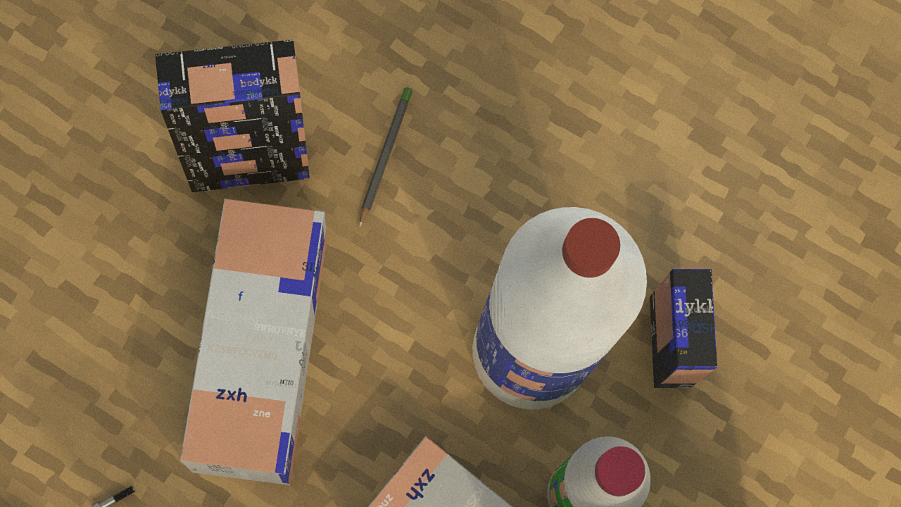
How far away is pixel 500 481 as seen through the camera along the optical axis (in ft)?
3.58

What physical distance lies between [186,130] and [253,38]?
18.9cm

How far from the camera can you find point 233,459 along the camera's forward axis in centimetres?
101.0

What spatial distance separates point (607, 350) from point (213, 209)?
0.35 meters

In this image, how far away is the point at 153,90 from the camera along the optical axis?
1152 mm

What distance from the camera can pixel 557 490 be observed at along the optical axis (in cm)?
103.6

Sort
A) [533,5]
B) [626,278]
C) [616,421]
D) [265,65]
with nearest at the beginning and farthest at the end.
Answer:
[626,278] < [265,65] < [616,421] < [533,5]

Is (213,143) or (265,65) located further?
(213,143)

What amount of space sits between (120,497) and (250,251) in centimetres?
20.1

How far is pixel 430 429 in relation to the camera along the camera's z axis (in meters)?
1.10

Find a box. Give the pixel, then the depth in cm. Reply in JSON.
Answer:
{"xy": [255, 342], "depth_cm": 103.1}

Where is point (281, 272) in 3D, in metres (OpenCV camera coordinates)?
(-0.118, 0.013, 1.044)

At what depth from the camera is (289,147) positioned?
1.06 metres

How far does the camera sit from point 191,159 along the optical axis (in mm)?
1059

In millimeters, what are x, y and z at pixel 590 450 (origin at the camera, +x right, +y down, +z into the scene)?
(91, 128, 976)

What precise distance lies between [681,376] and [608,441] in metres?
0.11

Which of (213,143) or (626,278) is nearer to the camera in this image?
(626,278)

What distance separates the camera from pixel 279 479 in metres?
1.05
